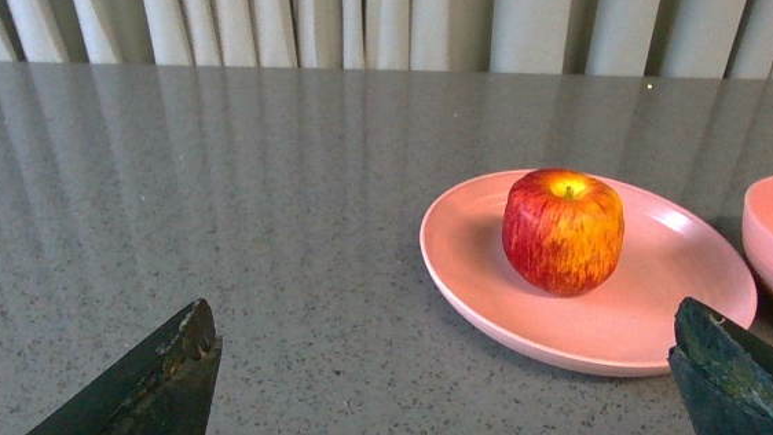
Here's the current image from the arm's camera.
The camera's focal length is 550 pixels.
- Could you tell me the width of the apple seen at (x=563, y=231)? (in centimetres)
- 6.7 centimetres
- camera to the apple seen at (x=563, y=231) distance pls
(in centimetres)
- 29.6 centimetres
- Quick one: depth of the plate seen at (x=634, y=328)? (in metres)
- 0.309 metres
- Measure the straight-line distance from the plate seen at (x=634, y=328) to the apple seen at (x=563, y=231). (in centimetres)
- 7.3 centimetres
